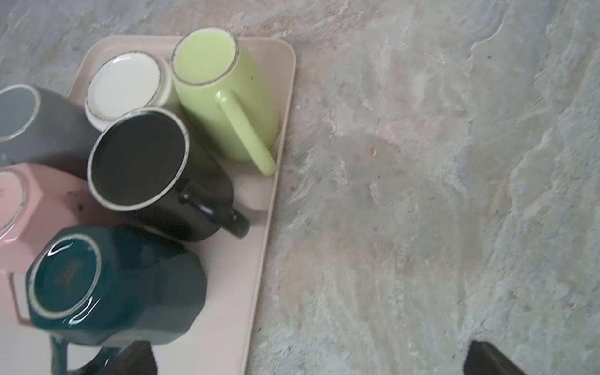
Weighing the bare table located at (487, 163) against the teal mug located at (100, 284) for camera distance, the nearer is the teal mug.
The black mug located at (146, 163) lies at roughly 24 cm from the camera.
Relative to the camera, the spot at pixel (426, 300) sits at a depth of 28 cm.
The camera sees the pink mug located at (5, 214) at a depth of 23 cm.
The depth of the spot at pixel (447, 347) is 26 cm.
